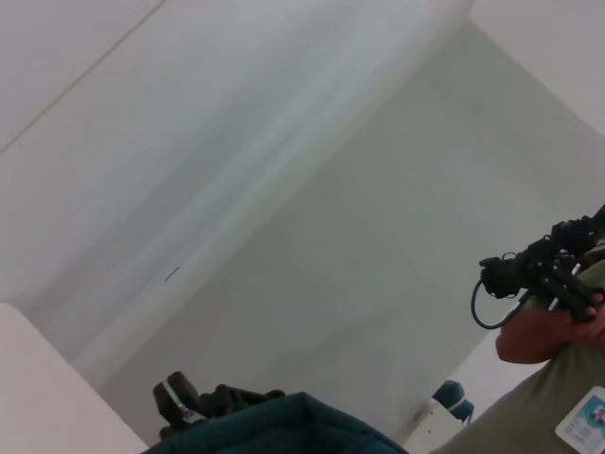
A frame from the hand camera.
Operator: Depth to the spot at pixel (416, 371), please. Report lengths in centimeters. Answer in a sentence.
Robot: The spot at pixel (416, 371) has a depth from the camera of 155.7 cm.
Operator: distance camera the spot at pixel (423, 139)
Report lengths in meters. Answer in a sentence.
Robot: Along the camera's viewing axis, the spot at pixel (423, 139) is 1.601 m out.
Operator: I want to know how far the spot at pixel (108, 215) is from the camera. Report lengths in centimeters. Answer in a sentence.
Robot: Measured from the camera, the spot at pixel (108, 215) is 73.9 cm away.
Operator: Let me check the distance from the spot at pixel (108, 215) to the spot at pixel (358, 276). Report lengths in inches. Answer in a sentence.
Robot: The straight-line distance between the spot at pixel (108, 215) and the spot at pixel (358, 276) is 36.3 in.
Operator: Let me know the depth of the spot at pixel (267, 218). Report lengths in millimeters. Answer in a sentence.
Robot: The z-distance from the camera to the spot at pixel (267, 218) is 1502 mm.
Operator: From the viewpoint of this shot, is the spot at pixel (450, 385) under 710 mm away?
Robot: No
